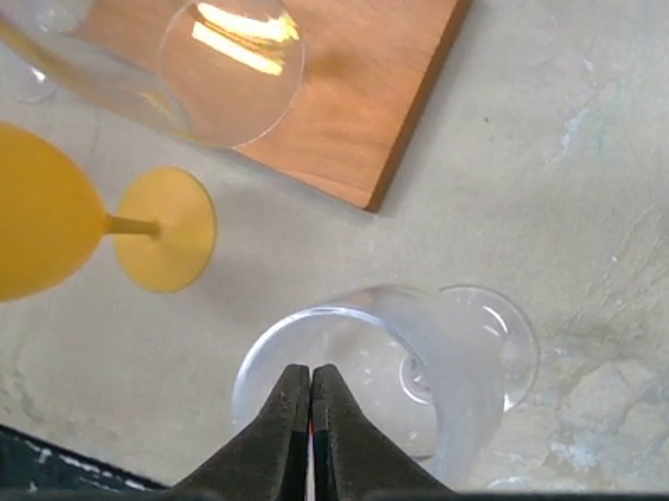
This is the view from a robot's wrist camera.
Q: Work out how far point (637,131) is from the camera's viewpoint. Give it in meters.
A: 0.305 meters
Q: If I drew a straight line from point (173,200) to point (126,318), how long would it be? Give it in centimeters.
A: 8.0 centimeters
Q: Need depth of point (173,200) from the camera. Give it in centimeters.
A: 39.2 centimeters
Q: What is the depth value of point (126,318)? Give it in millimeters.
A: 404 millimeters
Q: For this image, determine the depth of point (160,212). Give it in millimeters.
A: 394 millimeters
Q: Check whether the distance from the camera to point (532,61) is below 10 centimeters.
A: no
